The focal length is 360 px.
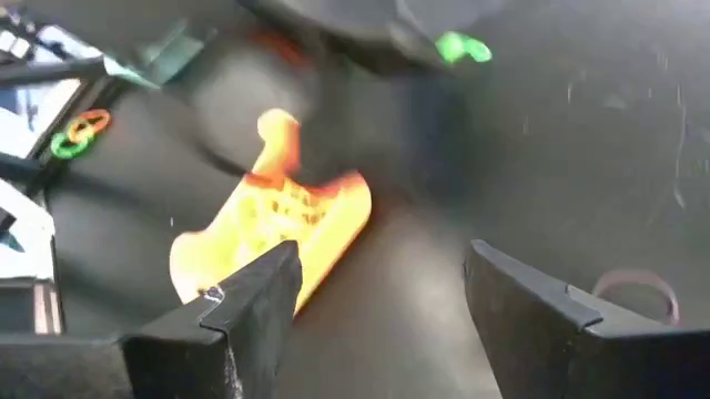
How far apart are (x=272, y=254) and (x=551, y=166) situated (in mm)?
195

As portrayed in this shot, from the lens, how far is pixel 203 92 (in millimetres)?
421

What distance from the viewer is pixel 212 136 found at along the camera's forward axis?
39.1 centimetres

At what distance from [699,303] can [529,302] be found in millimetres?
170

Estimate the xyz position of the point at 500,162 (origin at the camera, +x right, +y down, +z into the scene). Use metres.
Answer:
(0.098, -0.024, 0.236)

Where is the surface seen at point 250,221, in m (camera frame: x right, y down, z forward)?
(-0.084, 0.019, 0.297)

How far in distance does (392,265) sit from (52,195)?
1.929 feet

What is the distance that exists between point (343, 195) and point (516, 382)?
19.5 cm

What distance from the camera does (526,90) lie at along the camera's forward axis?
0.783ft

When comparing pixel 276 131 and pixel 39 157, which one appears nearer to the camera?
pixel 276 131

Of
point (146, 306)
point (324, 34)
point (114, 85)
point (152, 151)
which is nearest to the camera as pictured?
point (324, 34)

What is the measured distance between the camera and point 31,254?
0.543 metres

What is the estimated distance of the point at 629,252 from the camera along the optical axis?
0.191 meters

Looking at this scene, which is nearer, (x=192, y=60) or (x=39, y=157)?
(x=192, y=60)

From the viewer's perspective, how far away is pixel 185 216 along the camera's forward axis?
37.9 centimetres

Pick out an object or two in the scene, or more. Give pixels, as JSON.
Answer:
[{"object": "brown rubber band", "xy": [636, 290]}]

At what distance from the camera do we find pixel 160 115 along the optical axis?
0.456 metres

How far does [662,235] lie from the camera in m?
0.185
